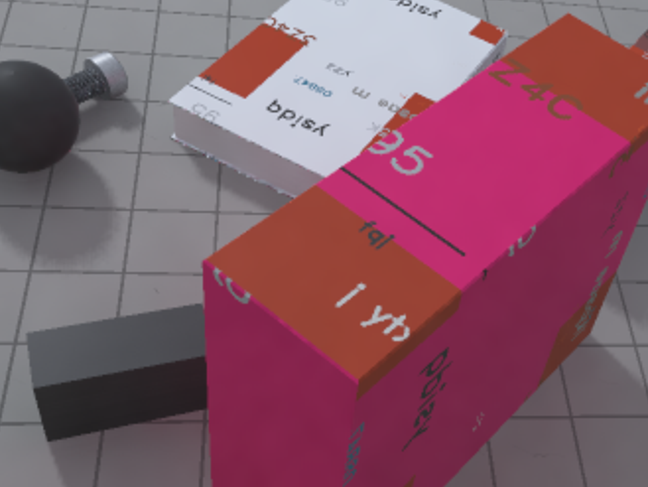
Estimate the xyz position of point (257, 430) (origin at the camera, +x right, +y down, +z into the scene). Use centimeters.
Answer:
(-2.2, 6.4, 35.4)

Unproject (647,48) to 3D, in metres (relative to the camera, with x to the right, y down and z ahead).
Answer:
(0.200, -0.122, 0.611)

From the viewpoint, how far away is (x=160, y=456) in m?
0.453

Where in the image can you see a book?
(329,77)

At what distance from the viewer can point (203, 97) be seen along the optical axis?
0.569 m

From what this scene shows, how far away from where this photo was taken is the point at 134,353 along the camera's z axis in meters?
0.438

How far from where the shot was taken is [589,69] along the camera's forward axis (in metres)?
0.389

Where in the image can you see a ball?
[18, 117]

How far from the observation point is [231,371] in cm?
34.2

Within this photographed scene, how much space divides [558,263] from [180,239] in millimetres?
225

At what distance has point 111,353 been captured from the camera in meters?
0.438

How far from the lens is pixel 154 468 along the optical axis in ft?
1.474

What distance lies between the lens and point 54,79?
1.757ft
